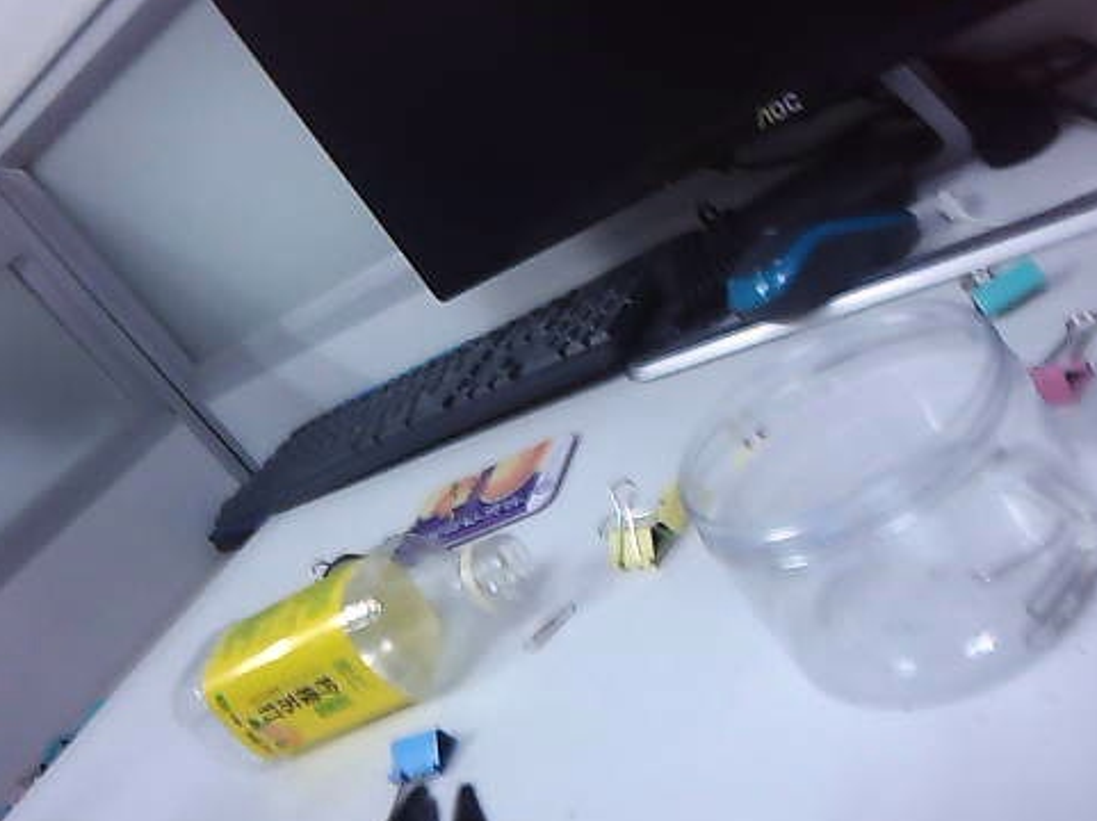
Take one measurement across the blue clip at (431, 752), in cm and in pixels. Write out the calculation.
True span: about 2.7 cm
Edges: (390, 764), (458, 745)
Apparent span = sqrt((458 - 390)^2 + (764 - 745)^2) = 71 px
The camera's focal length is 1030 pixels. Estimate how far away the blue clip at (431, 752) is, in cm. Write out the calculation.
Distance = focal length * true span / apparent span = 1030 * 2.7 / 71 = 39.2 cm
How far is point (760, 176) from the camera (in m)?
0.63
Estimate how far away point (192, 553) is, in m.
1.00
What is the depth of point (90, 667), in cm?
90.5
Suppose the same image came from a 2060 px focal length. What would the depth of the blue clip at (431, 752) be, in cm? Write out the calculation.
Distance = focal length * true span / apparent span = 2060 * 2.7 / 71 = 78.3 cm
